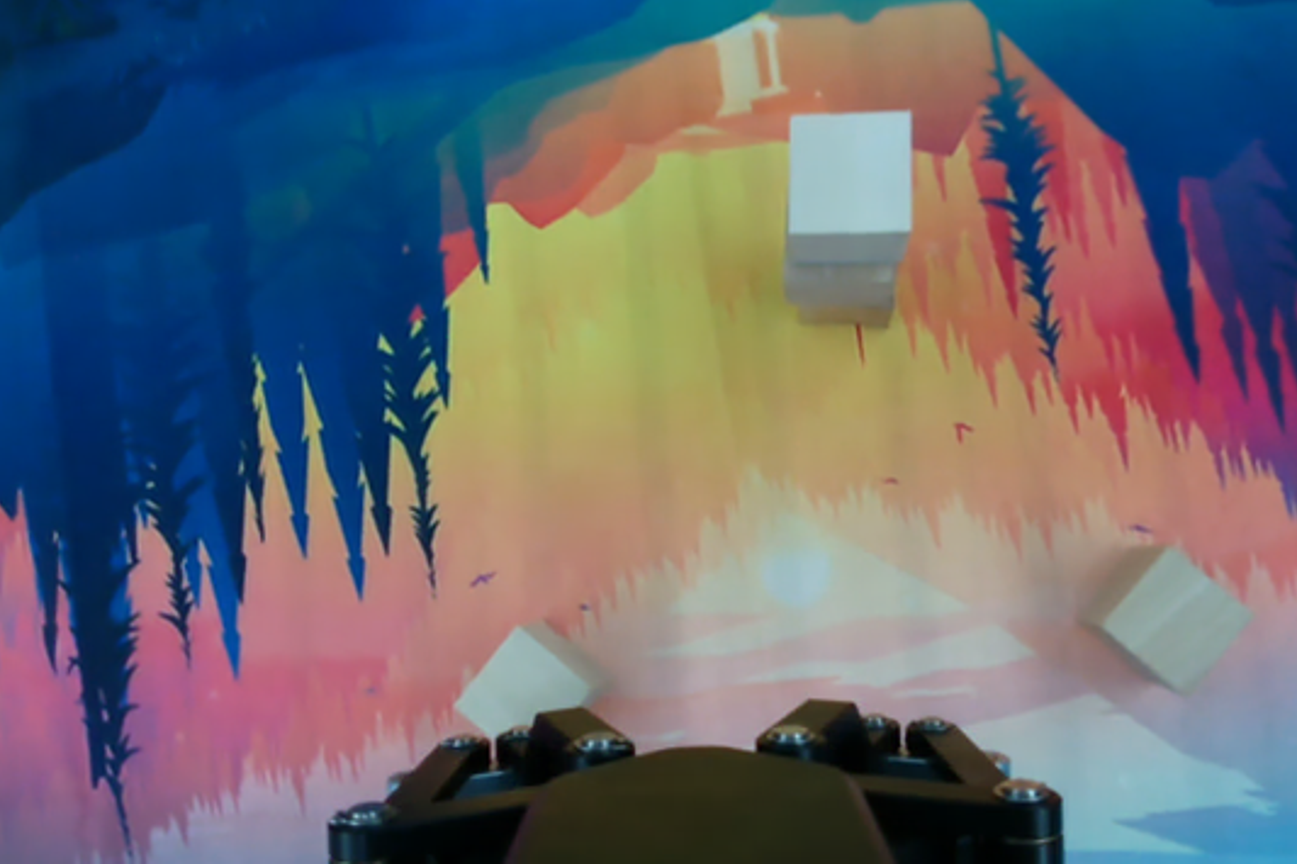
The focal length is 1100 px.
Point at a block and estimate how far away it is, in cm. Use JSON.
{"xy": [1171, 619], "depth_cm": 31.0}
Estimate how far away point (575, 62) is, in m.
0.372
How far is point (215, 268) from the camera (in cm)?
37.7
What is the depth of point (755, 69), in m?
0.366
